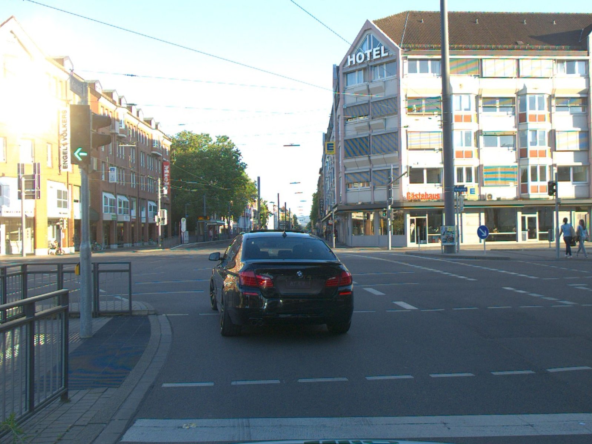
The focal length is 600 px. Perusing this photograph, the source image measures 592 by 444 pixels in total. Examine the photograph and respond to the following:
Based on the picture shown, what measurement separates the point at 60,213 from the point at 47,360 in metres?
55.6

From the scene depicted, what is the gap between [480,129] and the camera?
52.4 metres

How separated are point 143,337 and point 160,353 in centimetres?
118

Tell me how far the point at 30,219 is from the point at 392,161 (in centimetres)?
3589

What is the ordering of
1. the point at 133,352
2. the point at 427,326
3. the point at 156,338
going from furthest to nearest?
the point at 427,326 → the point at 156,338 → the point at 133,352

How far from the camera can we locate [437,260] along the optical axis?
24986mm

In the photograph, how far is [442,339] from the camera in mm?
8171

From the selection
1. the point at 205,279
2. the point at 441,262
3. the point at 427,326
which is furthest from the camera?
the point at 441,262

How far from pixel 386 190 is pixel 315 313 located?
46.3 m

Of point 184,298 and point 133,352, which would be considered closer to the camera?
point 133,352

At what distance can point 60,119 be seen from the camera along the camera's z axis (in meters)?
58.2

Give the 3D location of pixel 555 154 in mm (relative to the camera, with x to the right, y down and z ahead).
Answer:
(23312, -5823, 52850)

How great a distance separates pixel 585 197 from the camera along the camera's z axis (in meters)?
52.0

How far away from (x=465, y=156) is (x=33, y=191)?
3841 centimetres

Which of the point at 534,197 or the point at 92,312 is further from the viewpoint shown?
the point at 534,197

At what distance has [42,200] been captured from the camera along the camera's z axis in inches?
2150

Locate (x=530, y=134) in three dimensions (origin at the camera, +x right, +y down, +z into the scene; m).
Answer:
(20.89, -7.46, 52.46)

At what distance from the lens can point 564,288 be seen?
14.8m

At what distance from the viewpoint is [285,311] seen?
7584 millimetres

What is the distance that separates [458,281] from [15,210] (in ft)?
150

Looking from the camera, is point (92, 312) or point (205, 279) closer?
point (92, 312)

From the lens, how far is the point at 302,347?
7.58 meters

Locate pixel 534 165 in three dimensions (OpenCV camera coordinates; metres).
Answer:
(21.55, -4.91, 53.25)
